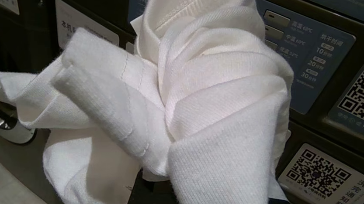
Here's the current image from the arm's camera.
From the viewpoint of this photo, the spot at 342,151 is 35.1 cm away.
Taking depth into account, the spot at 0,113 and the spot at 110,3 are 81.2 cm apart.
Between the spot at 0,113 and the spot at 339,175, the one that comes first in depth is the spot at 339,175.
